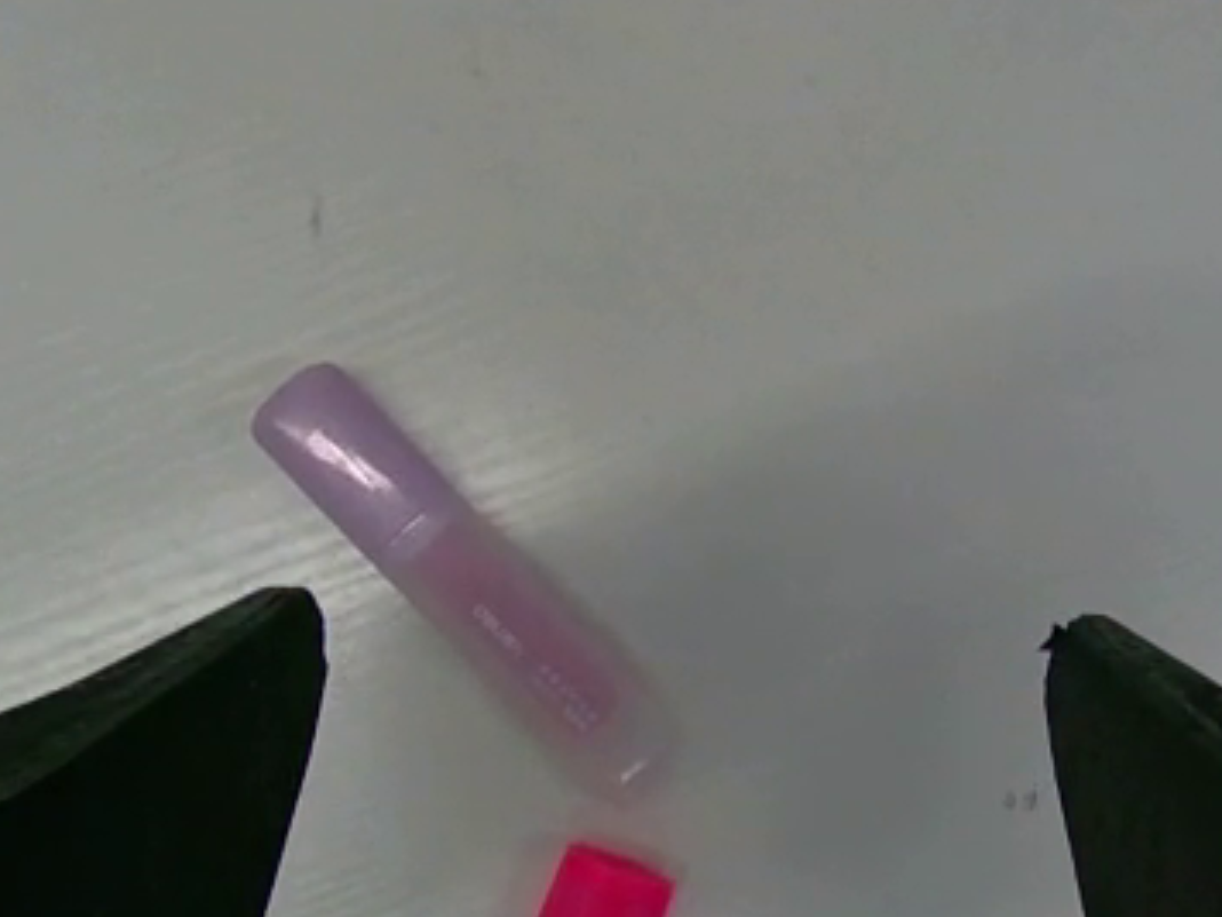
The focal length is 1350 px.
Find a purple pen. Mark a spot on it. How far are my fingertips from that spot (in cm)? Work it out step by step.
Where the fingertips would meet: pixel (676, 634), depth ≈ 14.9 cm
Purple pen: pixel (530, 640), depth ≈ 29.2 cm
Forward = object depth - fingertip depth = 29.2 - 14.9 = 14.3 cm
Right of the fingertips ≈ -3.7 cm
Down from the fingertips ≈ 1.7 cm
Distance = √(forward² + right² + down²) = √(14.3² + (-3.7)² + 1.7²) = 14.9 cm
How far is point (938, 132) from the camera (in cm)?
32.8
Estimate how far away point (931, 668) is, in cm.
31.9
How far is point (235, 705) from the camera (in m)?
0.127
